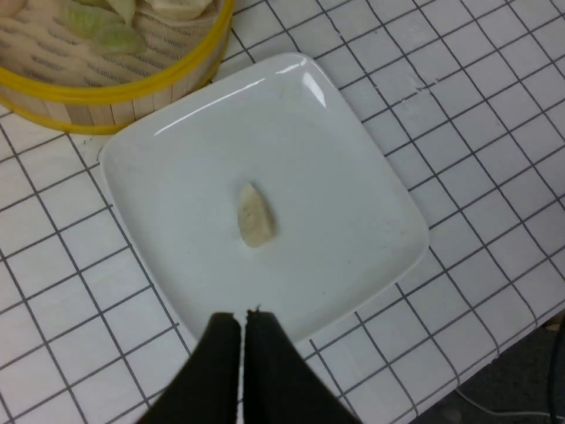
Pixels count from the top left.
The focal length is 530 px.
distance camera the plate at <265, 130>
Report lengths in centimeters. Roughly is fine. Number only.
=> 50
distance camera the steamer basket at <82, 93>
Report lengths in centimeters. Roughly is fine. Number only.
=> 42
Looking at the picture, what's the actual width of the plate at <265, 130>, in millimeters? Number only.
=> 236
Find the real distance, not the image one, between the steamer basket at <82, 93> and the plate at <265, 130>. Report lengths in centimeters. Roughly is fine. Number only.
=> 17
